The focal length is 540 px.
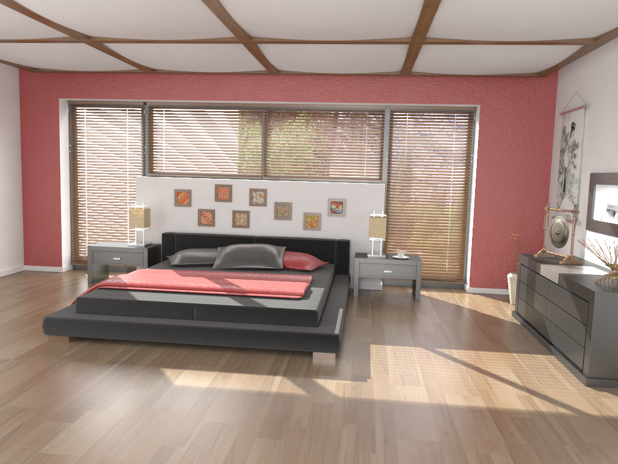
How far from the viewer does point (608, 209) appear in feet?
15.2

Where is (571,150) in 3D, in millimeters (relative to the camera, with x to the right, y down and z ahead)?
(2580, -797, 5253)

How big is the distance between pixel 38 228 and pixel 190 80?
262cm

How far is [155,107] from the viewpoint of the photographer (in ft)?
21.2

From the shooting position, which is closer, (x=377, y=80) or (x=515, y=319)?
(x=515, y=319)

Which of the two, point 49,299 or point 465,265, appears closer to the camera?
point 49,299

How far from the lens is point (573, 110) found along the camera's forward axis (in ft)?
17.1

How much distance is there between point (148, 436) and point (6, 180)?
192 inches

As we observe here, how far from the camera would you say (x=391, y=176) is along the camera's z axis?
624 cm

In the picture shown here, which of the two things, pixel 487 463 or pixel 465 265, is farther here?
pixel 465 265

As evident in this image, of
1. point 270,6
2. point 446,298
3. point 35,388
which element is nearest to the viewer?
point 35,388

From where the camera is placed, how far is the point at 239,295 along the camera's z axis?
168 inches

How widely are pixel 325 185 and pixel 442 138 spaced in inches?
57.0

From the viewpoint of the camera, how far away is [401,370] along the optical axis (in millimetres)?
3584

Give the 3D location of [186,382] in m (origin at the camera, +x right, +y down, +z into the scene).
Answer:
(-0.75, 0.92, 3.27)

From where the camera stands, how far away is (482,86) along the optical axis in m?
5.86

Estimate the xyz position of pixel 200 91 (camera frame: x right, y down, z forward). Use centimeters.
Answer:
(-126, -163, 620)

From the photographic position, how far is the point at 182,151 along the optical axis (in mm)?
6496

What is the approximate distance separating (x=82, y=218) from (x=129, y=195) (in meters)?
0.65

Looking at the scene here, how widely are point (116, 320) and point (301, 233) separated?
2.68 meters

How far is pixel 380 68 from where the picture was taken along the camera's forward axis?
210 inches

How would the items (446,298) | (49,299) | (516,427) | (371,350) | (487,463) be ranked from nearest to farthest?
(487,463) → (516,427) → (371,350) → (49,299) → (446,298)

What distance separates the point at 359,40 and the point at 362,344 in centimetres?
241
